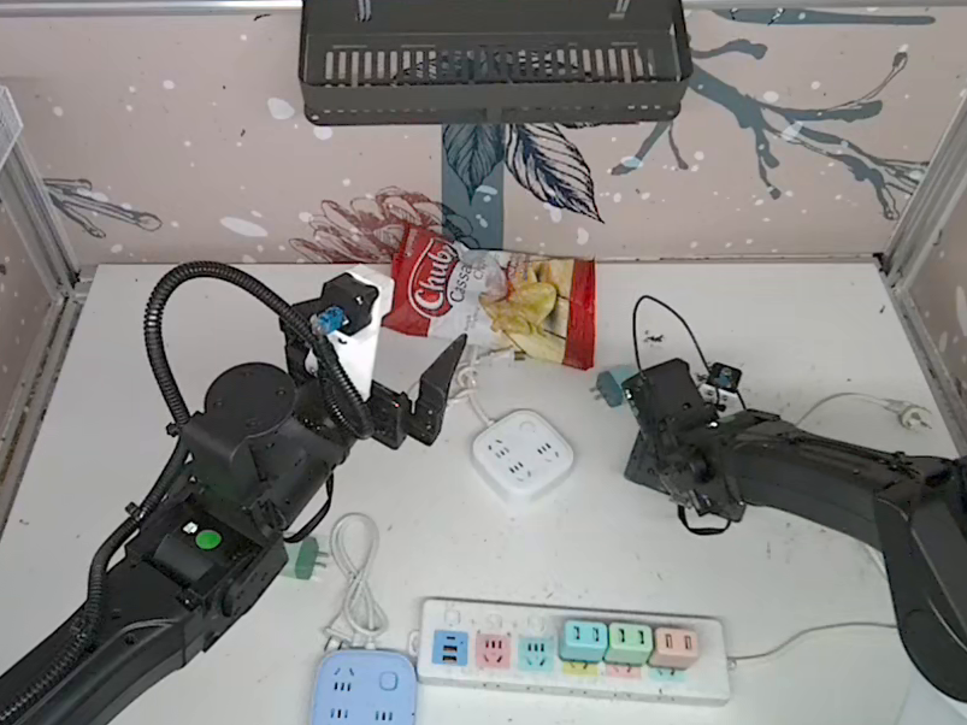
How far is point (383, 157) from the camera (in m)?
1.153
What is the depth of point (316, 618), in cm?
90.7
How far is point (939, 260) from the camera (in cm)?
118.5
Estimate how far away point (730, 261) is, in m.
1.271
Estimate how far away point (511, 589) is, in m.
0.933
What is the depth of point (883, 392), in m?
1.087
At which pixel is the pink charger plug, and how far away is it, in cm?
(676, 647), 81.8 cm
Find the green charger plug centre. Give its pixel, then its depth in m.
(629, 644), 0.820 m
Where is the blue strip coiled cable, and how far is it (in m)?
(364, 614), 0.903 m
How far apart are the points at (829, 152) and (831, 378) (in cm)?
29.6
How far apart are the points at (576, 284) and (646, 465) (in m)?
0.336
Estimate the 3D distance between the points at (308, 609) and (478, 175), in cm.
59.7
